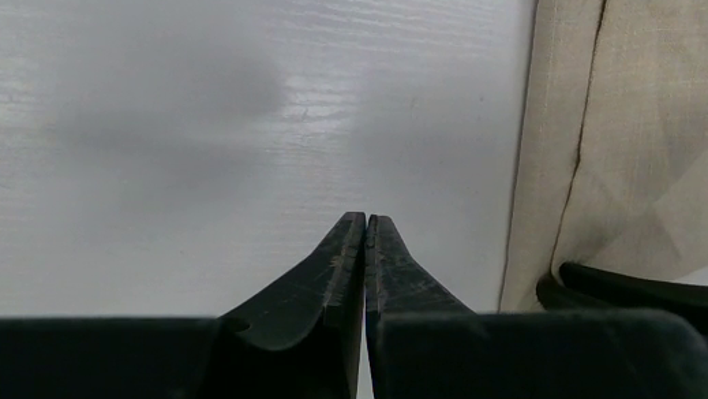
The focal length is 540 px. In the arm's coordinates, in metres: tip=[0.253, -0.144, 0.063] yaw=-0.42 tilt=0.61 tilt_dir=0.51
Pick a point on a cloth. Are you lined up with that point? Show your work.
Cloth: pixel (670, 163)
Going straight down, the gripper lands at: (311, 152)
Error right in the image ≈ 0.190 m
Error up in the image ≈ -0.037 m
Image right, in the arm's axes = (cos(yaw), sin(yaw)) = (cos(-0.42), sin(-0.42)) = (0.913, -0.408)
Image up, in the arm's axes = (-sin(yaw), cos(yaw)) = (0.408, 0.913)
Move = error right × image right + error up × image up = 0.190 × (0.913, -0.408) + (-0.037) × (0.408, 0.913) = (0.158, -0.111) m
Goal = tip + move = (0.253, -0.144) + (0.158, -0.111) = (0.411, -0.255) m
Length of the move = √(0.158² + (-0.111)²) = 0.193 m
Lined up (within 0.02 m)? 0.193 ≥ 0.02, so no
